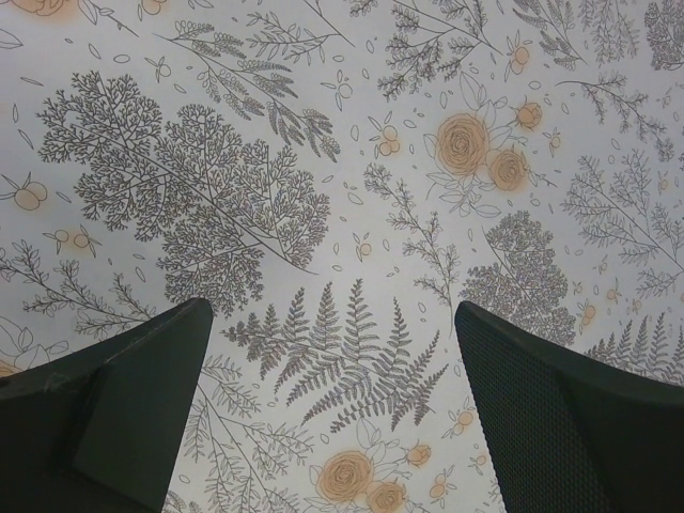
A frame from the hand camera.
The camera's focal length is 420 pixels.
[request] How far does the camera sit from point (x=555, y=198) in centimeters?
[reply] Around 30.0 centimetres
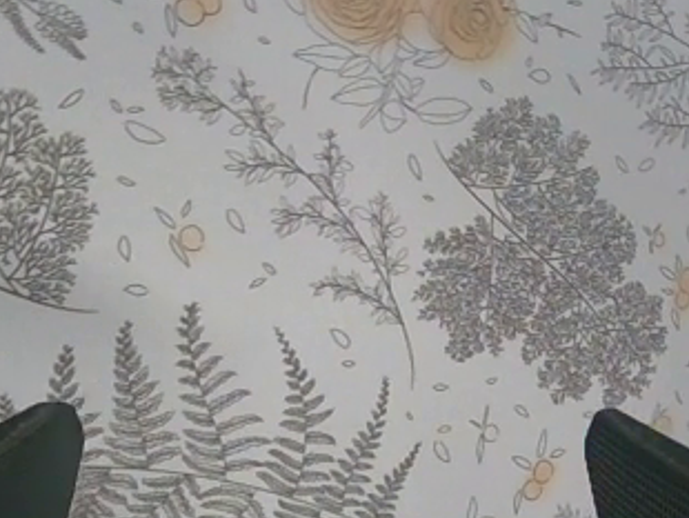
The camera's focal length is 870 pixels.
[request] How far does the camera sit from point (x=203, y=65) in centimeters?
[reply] Around 24.6 centimetres
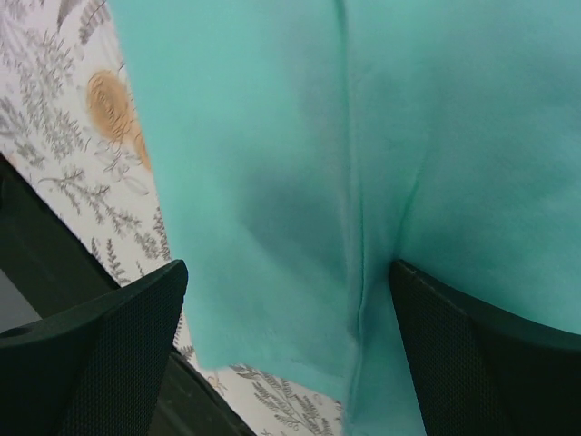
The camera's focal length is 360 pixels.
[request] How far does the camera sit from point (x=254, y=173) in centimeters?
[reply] Around 16.9 centimetres
